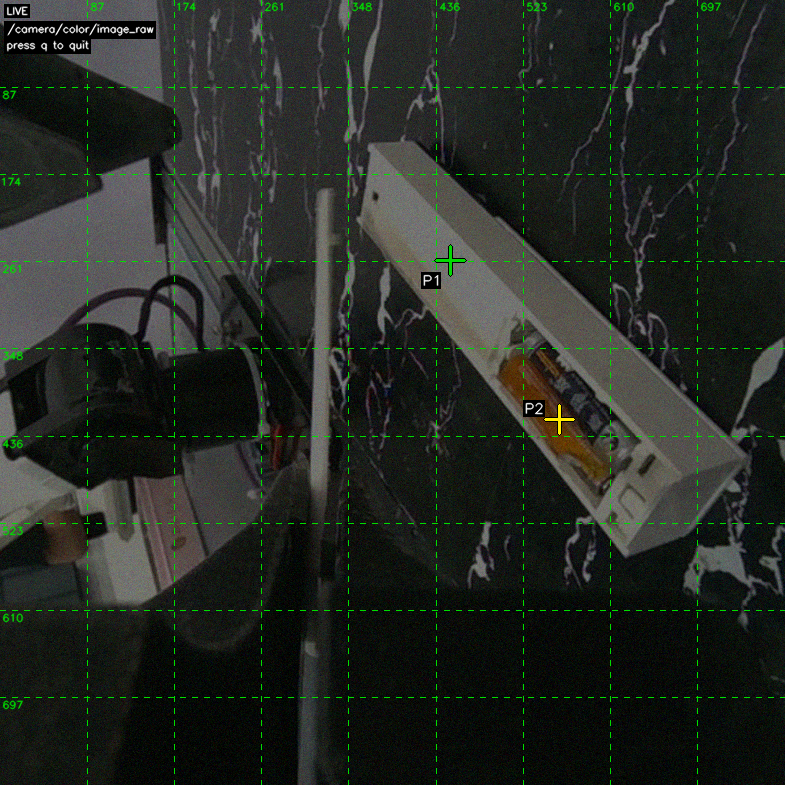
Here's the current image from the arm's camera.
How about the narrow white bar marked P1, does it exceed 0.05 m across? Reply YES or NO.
NO.
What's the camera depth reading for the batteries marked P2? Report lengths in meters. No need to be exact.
About 0.17 m.
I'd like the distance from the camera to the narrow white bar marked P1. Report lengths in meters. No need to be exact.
About 0.20 m.
